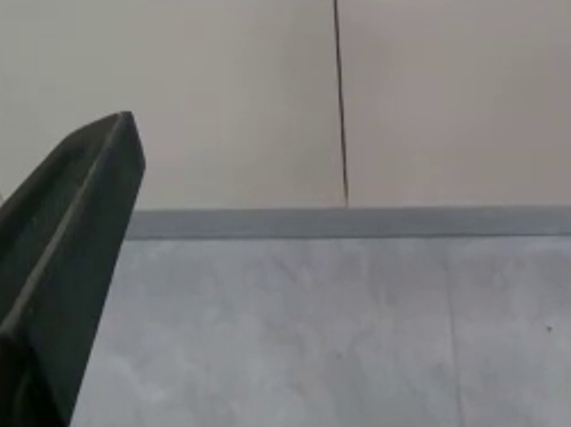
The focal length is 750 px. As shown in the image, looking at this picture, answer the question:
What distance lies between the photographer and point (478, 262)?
0.992 m

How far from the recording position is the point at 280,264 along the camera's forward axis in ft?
3.386

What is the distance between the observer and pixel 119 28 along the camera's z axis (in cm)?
74.9

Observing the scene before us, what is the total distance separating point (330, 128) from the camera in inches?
32.58

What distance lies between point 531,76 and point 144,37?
40.1 cm

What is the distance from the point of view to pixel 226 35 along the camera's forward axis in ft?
2.440

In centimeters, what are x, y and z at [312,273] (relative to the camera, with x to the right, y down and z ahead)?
(4.1, 8.0, 101.3)

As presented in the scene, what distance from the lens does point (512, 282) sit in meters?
0.962

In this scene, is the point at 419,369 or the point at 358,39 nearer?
the point at 358,39

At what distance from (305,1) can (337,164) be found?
8.82 inches

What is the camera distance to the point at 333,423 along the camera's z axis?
86.5cm

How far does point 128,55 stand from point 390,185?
0.337m

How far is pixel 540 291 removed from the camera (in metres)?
0.946

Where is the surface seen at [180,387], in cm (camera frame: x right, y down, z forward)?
(-12.1, 20.7, 91.9)

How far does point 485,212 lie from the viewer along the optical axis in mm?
994

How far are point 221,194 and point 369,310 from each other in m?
0.242

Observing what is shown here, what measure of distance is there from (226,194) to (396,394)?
31.5 cm

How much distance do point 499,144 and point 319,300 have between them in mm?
319

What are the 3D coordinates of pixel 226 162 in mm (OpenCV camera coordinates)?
(-66, -61, 879)
